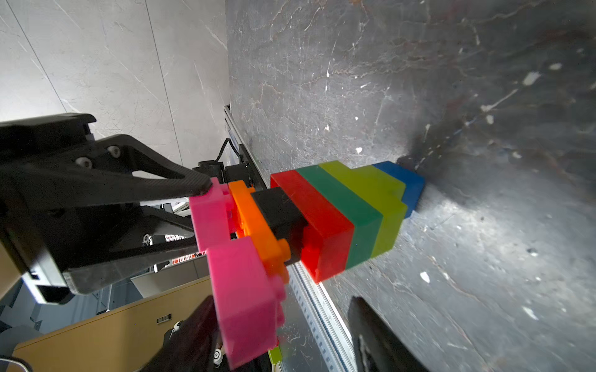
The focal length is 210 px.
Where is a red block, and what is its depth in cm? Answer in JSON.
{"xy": [335, 219], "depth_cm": 11.9}
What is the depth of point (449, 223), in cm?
14.2
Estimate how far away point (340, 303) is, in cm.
28.9
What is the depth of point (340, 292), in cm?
28.5
